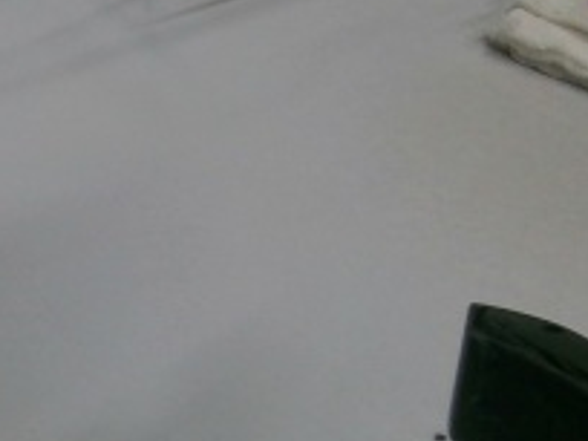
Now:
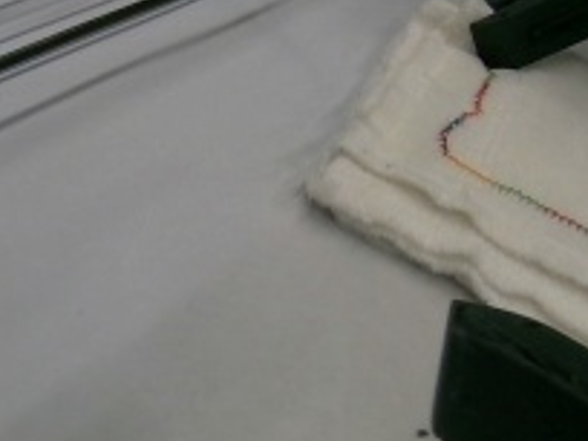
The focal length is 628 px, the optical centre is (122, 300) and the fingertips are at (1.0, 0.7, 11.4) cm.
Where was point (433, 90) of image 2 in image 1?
out of view
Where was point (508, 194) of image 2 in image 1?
out of view
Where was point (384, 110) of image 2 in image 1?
out of view
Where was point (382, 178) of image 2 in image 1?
[552, 22]
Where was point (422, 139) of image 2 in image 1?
[578, 2]
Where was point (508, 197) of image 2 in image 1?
out of view
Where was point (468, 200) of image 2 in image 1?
out of view
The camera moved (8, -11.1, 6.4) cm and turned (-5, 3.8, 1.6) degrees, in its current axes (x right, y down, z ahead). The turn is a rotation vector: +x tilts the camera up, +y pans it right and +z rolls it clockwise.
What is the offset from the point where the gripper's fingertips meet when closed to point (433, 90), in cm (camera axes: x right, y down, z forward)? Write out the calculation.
Same point in image 1: out of view, so can't triangulate
Estimated depth ≈ 23.4 cm
Right of the camera = (x - centre x) · depth / focal length = (433 - 122) · 23.4 / 628 = 11.6 cm
Down from the camera = (y - centre y) · depth / focal length = (90 - 300) · 23.4 / 628 = -7.8 cm
Offset = (right, down, depth) - fingertips = (11.6, -7.8, 23.4) - (1.0, 0.7, 11.4) = (10.6, -8.5, 12.0) cm
Would the fingertips close on that exact spot? no
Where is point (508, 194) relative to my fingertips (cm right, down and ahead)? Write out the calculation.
Same point in image 1: out of view, so can't triangulate
Estimated depth ≈ 21.0 cm
Right of the camera ≈ 13.1 cm
Down from the camera ≈ -3.6 cm
Offset = (right, down, depth) - fingertips = (13.1, -3.6, 21.0) - (1.0, 0.7, 11.4) = (12.1, -4.3, 9.6) cm
Would the fingertips close on that exact spot? no
